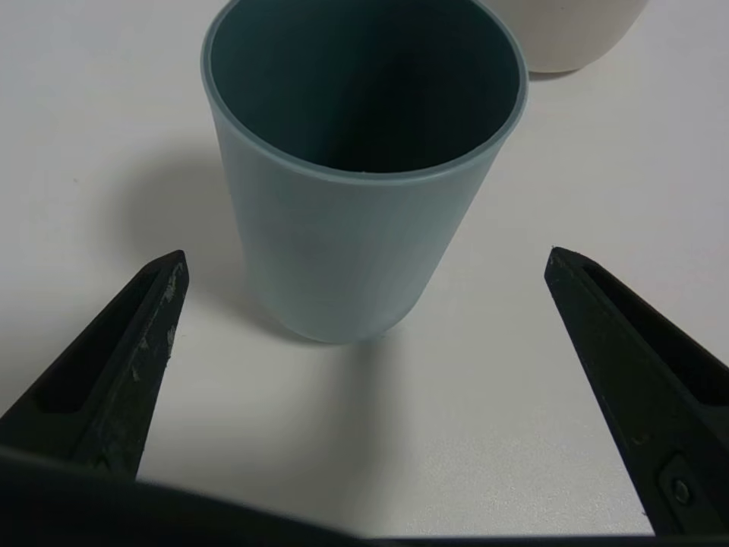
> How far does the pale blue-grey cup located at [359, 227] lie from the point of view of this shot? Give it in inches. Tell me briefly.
4.2 inches, roughly.
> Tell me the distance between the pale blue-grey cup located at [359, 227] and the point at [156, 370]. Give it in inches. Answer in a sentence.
It comes to 2.0 inches.
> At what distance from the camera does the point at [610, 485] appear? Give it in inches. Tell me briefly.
Roughly 7.0 inches.
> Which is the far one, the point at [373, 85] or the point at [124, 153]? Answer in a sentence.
The farther one is the point at [124, 153].
